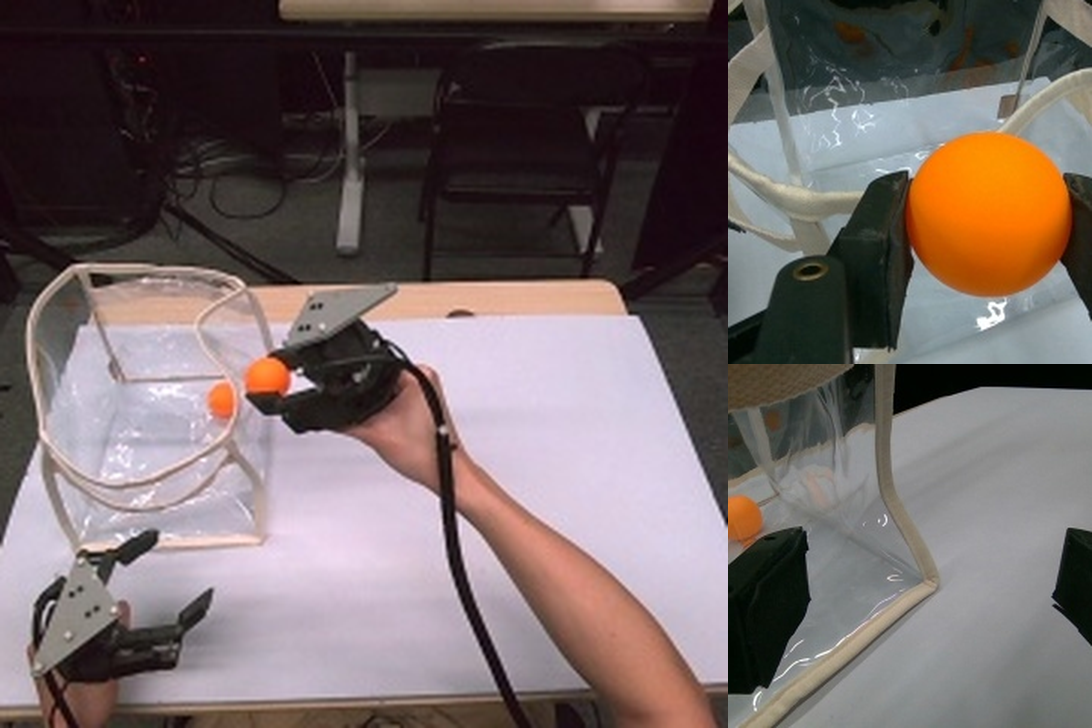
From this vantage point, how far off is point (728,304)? Approximately 31.1 centimeters
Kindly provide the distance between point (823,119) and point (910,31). Approximately 14.2 centimeters
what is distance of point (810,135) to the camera Approximately 42.4 centimeters
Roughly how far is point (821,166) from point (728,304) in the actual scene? Approximately 15.0 centimeters
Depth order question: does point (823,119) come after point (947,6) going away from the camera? Yes
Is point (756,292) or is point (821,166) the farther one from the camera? Point (821,166)
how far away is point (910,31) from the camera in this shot Approximately 35.0 centimeters
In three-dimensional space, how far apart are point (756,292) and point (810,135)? Approximately 17.1 centimeters
